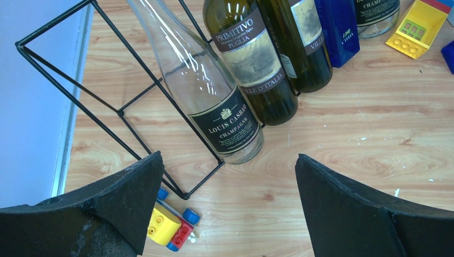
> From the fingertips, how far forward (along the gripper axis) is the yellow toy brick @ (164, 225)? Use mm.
11 millimeters
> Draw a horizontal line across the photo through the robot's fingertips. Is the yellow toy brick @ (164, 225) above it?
no
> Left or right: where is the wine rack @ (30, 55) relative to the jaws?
left
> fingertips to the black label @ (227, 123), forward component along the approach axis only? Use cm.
11.6 centimeters
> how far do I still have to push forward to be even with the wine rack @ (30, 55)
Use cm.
12.6 centimeters
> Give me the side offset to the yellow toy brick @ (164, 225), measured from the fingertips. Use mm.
84 millimeters to the left
